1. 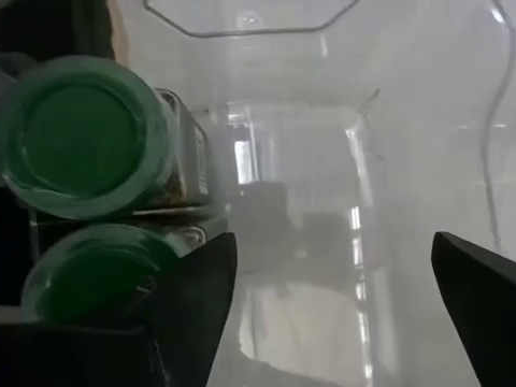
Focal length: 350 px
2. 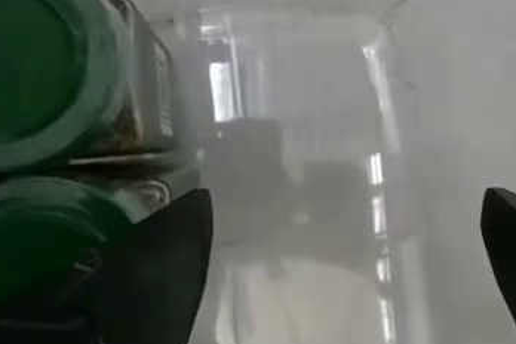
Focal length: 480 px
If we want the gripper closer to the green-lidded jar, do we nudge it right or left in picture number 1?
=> left
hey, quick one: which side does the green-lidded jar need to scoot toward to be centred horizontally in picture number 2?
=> right
